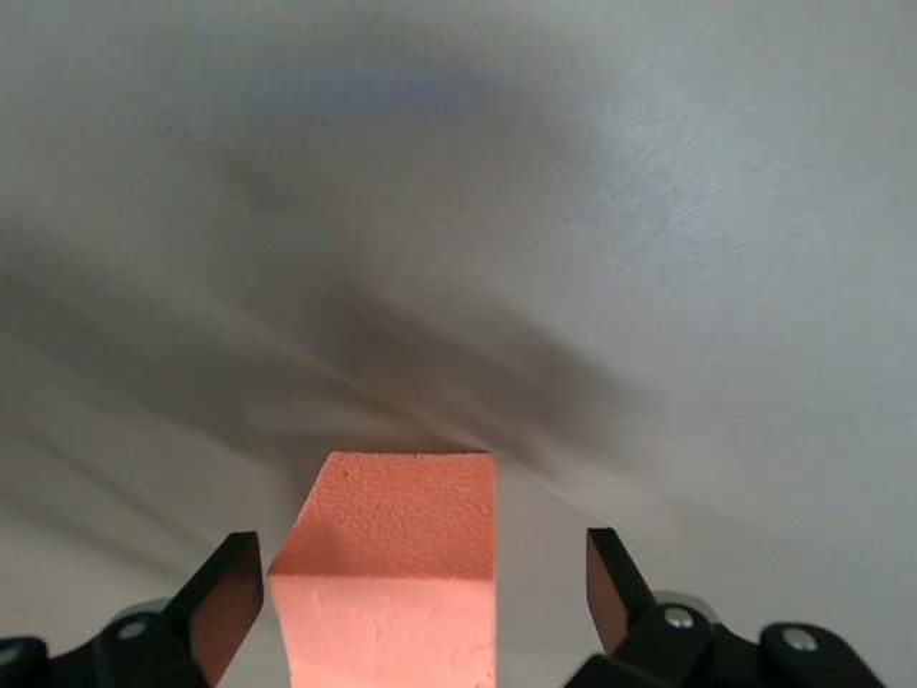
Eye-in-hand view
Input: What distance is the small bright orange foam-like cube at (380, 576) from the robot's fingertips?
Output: 34 millimeters.
